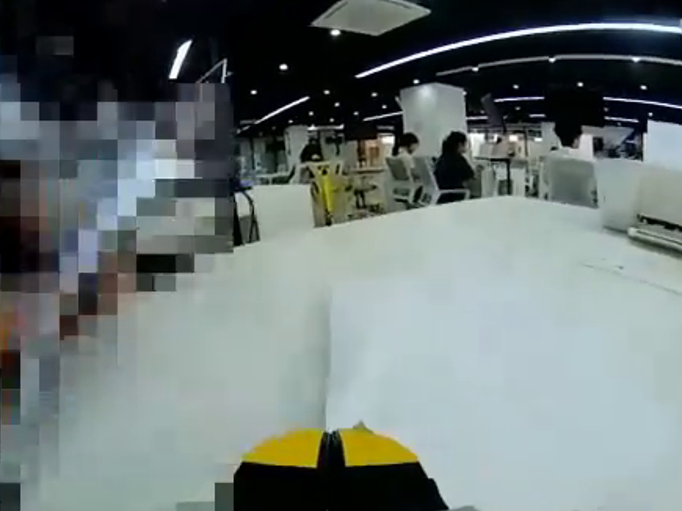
[request] distance camera the flat sheet seen at 485,387
(A) 168 mm (B) 239 mm (C) 82 mm (D) 117 mm
[reply] A
[request] depth of the smooth white table seen at 579,293
(A) 428 mm (B) 269 mm (C) 680 mm
[reply] B
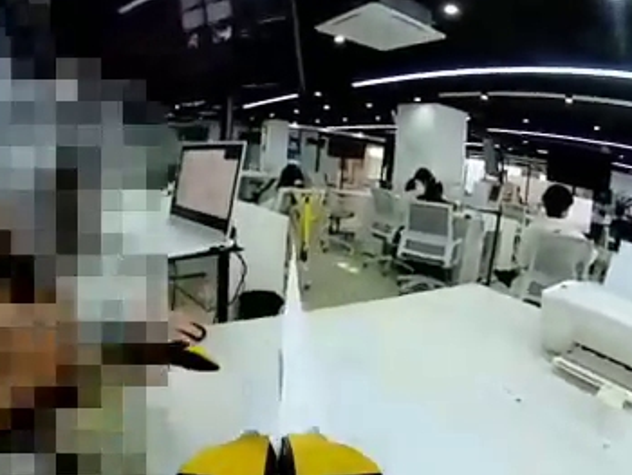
[request] distance camera pixel 320,313
(A) 217 mm (B) 106 mm (C) 899 mm (D) 442 mm
[reply] C
[request] depth of pixel 145,42
(A) 3653 mm (B) 902 mm (C) 1816 mm (D) 7350 mm
[reply] B
